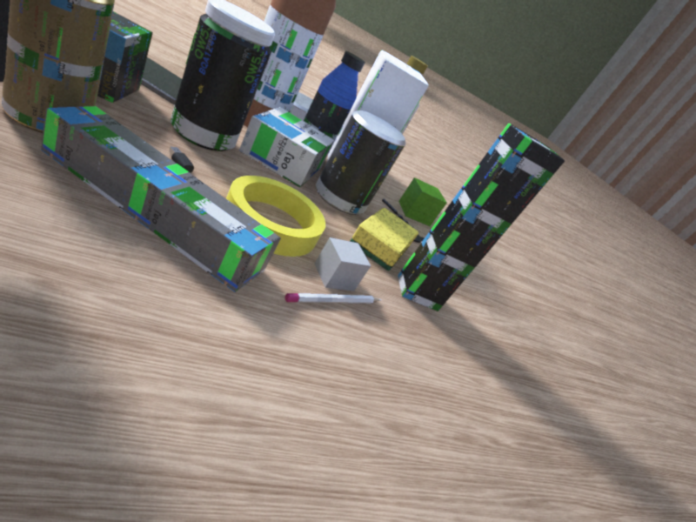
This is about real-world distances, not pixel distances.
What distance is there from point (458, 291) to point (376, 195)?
0.668 feet

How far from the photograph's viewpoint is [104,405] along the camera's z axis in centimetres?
21.5

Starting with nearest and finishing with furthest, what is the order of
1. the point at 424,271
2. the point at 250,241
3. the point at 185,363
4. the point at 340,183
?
1. the point at 185,363
2. the point at 250,241
3. the point at 424,271
4. the point at 340,183

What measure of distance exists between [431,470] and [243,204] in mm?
265

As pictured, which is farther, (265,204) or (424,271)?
(265,204)

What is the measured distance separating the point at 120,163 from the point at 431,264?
28.5cm

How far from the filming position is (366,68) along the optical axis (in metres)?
1.664

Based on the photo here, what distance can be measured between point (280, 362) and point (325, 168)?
0.298 meters

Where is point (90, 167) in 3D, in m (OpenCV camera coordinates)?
(-0.202, -0.073, 0.329)

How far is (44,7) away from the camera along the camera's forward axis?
30.4 cm

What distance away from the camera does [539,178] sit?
1.211 ft

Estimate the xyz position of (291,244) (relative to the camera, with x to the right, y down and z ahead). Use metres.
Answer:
(-0.052, -0.016, 0.388)

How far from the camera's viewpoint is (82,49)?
0.331 meters

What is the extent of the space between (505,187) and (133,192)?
310 mm

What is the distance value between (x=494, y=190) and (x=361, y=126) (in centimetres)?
17.9

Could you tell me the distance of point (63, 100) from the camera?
13.65 inches

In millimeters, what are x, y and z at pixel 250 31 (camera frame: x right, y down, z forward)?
(-96, -227, 416)

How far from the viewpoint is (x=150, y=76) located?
0.545 metres

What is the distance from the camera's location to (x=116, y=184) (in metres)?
0.326

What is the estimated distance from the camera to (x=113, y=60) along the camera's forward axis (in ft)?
1.427

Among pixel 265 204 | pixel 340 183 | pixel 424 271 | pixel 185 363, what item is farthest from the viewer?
pixel 340 183

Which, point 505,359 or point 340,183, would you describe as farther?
point 340,183

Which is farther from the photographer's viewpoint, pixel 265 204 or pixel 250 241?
pixel 265 204
